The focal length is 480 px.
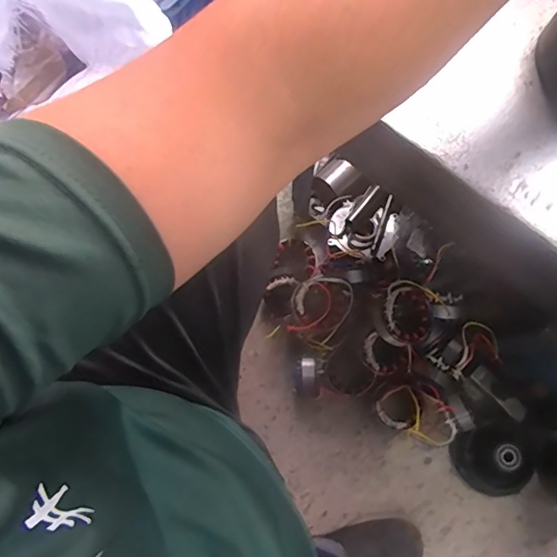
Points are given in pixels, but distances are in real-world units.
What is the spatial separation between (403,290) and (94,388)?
0.527 meters

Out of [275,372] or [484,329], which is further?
[275,372]

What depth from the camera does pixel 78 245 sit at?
185mm

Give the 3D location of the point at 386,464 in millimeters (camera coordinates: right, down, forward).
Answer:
(194, 334, 865)

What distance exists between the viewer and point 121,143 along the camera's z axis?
0.626 ft

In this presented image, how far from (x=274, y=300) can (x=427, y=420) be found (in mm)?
351

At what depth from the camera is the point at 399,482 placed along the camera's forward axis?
859 millimetres

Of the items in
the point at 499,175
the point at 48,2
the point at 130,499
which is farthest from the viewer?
the point at 48,2

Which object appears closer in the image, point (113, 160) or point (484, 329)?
point (113, 160)

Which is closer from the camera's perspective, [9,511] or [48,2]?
[9,511]

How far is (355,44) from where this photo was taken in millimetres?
197

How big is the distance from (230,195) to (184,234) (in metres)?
0.028

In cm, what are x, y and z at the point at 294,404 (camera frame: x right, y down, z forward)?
(2.9, 22.9, 87.8)

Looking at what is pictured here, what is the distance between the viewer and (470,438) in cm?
84.7

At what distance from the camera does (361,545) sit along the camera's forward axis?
0.760m

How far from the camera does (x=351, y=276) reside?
795 millimetres

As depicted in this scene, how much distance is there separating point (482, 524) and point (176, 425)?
69.1 centimetres

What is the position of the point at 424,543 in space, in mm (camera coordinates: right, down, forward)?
(255, 461, 840)

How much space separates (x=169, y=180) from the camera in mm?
197

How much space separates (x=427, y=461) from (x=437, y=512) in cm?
8.6

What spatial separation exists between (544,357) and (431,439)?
254 mm

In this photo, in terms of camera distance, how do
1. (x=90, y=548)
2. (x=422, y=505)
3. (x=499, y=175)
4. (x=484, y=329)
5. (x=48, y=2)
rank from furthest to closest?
(x=422, y=505), (x=484, y=329), (x=48, y=2), (x=499, y=175), (x=90, y=548)

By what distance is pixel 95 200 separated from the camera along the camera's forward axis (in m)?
0.187
